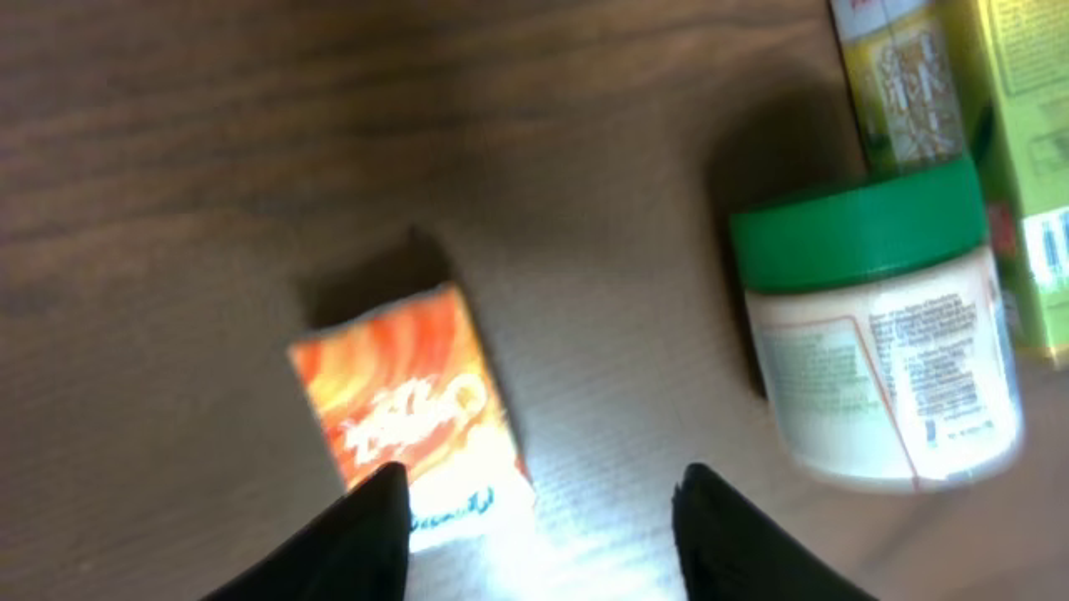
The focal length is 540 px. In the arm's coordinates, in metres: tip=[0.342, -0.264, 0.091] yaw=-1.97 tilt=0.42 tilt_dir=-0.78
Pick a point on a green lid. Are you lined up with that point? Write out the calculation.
Green lid: pixel (864, 232)
Spot straight below the gripper: (497, 397)
Gap right in the image ≈ 0.089 m
Gap up in the image ≈ 0.049 m
Image right, in the arm's axes = (cos(yaw), sin(yaw)) = (cos(-1.97), sin(-1.97)) = (-0.389, -0.921)
Image up, in the arm's axes = (-sin(yaw), cos(yaw)) = (0.921, -0.389)
Move = gap right × image right + gap up × image up = 0.089 × (-0.389, -0.921) + 0.049 × (0.921, -0.389) = (0.011, -0.101) m
Target = tip + move = (0.342, -0.264) + (0.011, -0.101) = (0.353, -0.365) m
Length of the move = √(0.011² + (-0.101)²) = 0.102 m
Lined up (within 0.02 m)? 0.102 ≥ 0.02, so no
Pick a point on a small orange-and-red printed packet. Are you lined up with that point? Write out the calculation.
Small orange-and-red printed packet: pixel (410, 416)
Spot straight below the gripper: (497, 397)
Gap right in the image ≈ -0.025 m
Gap up in the image ≈ -0.005 m
Image right, in the arm's axes = (cos(yaw), sin(yaw)) = (cos(-1.97), sin(-1.97)) = (-0.389, -0.921)
Image up, in the arm's axes = (-sin(yaw), cos(yaw)) = (0.921, -0.389)
Move = gap right × image right + gap up × image up = -0.025 × (-0.389, -0.921) + (-0.005) × (0.921, -0.389) = (0.005, 0.025) m
Target = tip + move = (0.342, -0.264) + (0.005, 0.025) = (0.347, -0.239) m
Length of the move = √(0.005² + 0.025²) = 0.025 m
Lined up (within 0.02 m)? 0.025 ≥ 0.02, so no
